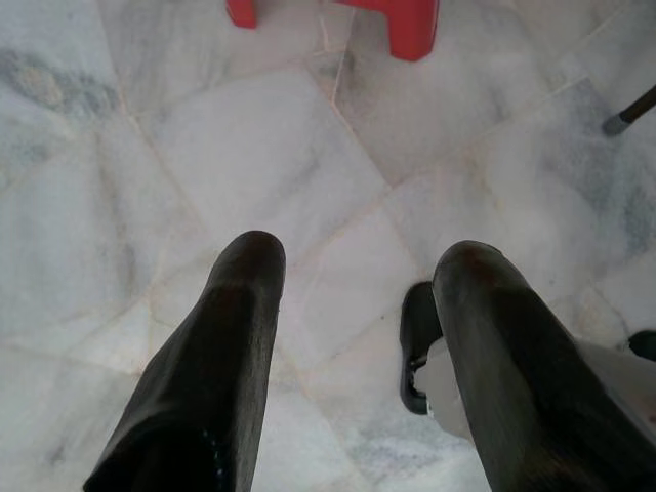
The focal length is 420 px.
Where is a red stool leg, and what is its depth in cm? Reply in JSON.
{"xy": [411, 17], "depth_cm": 55.1}
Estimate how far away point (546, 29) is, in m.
0.636
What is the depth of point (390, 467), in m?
0.635
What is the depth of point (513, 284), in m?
0.079
